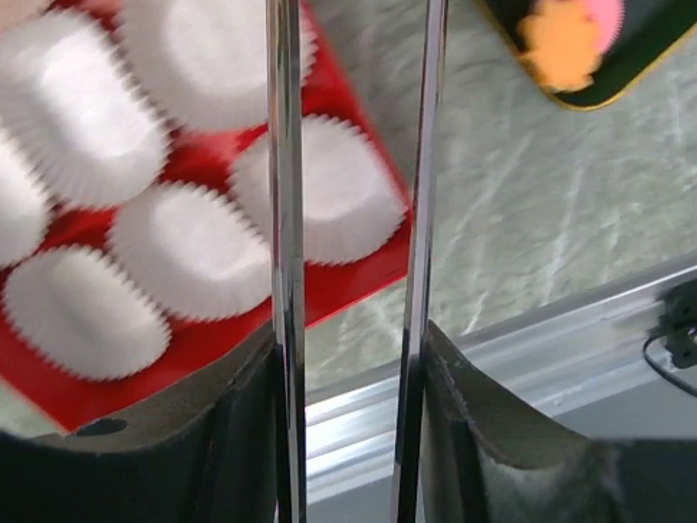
In OpenGL-style texture coordinates with v = 0 at the bottom of the image, which has the smaller v, the white paper cup near (71, 303) or the orange scalloped cookie near (559, 33)?
The white paper cup
After turning the image 90 degrees clockwise, is the orange scalloped cookie near (559, 33) above or below the white paper cup near (71, 303)?
Below
From the camera's point of view, which way should the gripper move to get away from the white paper cup near (71, 303), left or right?
Right
Which vertical line of a 3x3 composition grid lies farther from the orange scalloped cookie near (559, 33): right or left?
Left
